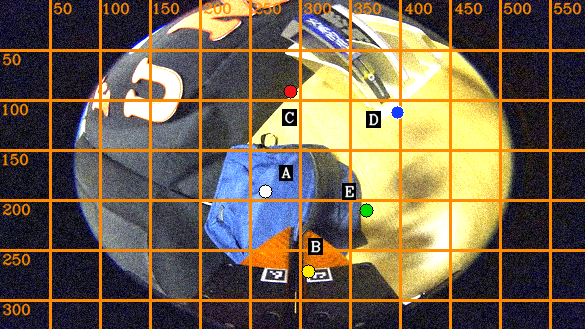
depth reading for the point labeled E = 195mm
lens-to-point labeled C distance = 508mm
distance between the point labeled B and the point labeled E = 169mm
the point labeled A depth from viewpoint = 278mm
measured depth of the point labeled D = 198mm
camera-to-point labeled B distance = 64mm
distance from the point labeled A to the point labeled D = 306mm
